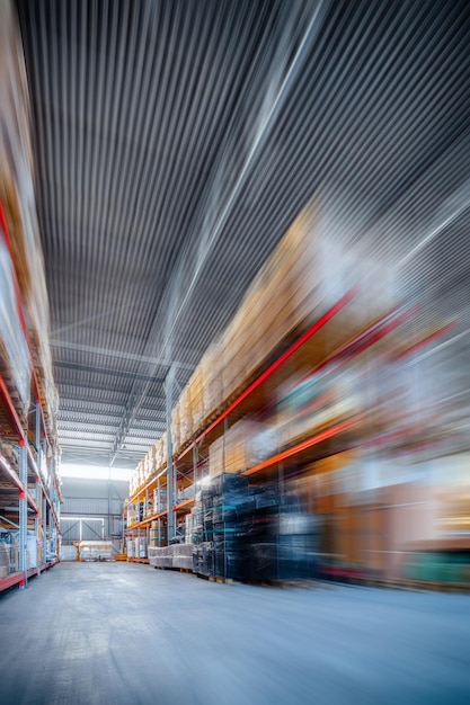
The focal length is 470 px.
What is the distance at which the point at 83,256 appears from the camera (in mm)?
7605

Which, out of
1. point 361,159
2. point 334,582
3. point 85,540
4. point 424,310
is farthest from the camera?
point 85,540

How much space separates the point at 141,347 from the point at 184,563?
510 centimetres

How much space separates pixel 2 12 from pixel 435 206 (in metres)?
5.65

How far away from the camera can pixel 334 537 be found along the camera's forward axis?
5.05 metres

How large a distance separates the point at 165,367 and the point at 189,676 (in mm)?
11024

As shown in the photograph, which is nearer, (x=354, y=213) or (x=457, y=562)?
(x=457, y=562)

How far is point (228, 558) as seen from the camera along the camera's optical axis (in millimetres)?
5320

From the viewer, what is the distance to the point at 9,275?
3.29 meters

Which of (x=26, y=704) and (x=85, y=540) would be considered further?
(x=85, y=540)

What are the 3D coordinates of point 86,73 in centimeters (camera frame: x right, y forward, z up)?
(-147, 462, 276)

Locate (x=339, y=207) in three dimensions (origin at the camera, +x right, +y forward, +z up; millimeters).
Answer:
(1461, 6512, 2018)

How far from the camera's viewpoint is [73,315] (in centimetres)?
962

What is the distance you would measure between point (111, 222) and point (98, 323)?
358 centimetres

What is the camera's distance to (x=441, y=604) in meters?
3.13

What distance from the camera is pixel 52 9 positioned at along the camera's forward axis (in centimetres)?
409

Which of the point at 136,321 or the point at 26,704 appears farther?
the point at 136,321

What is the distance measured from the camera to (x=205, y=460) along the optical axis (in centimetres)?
1071

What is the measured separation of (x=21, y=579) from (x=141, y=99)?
5536 mm

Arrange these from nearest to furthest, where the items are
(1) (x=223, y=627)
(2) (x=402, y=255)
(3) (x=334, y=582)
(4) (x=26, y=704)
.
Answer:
(4) (x=26, y=704) < (1) (x=223, y=627) < (3) (x=334, y=582) < (2) (x=402, y=255)

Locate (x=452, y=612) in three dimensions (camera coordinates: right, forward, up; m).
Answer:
(1.32, 2.83, -1.57)

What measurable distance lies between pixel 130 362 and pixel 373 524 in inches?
345

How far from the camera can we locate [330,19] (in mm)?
4262
